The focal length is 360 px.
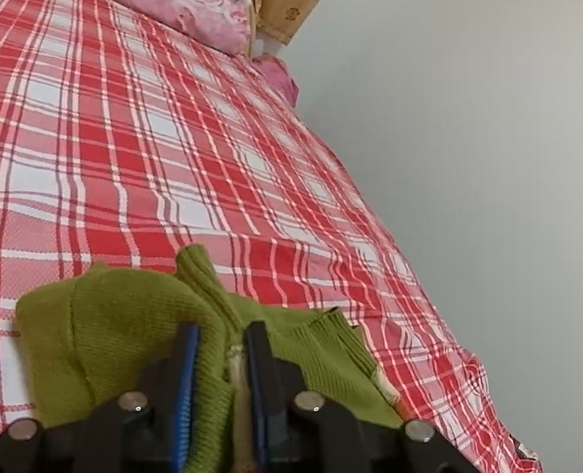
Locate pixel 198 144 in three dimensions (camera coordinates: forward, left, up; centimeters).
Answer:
(48.5, 12.8, 13.0)

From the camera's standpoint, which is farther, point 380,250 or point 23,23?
point 380,250

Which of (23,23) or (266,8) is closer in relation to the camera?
(23,23)

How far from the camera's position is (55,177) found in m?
0.263

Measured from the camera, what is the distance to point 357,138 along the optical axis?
6.254ft

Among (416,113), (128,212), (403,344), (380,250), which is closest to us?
(128,212)

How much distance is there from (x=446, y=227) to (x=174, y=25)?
1354 mm

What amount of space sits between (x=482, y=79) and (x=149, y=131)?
1663 millimetres

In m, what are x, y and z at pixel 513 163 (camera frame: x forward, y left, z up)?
(1.361, -1.000, 0.317)

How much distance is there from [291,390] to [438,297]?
160.6 centimetres

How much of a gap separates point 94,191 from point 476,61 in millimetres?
1845

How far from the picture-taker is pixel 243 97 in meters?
0.813

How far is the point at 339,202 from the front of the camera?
0.731m

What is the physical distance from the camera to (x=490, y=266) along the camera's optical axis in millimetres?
1389

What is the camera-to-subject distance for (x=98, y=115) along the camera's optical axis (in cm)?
37.1

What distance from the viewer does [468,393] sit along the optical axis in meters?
0.583

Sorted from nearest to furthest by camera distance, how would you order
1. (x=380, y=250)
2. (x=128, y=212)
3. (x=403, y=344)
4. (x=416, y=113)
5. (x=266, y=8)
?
1. (x=128, y=212)
2. (x=403, y=344)
3. (x=380, y=250)
4. (x=266, y=8)
5. (x=416, y=113)

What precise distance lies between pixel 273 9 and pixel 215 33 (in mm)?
694

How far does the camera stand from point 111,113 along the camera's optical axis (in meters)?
0.392

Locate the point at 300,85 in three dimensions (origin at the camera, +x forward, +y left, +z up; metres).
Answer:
(1.954, -0.076, 0.861)

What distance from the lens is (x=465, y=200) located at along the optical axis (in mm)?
1505

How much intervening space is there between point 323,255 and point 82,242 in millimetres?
317

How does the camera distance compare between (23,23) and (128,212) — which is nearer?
(128,212)
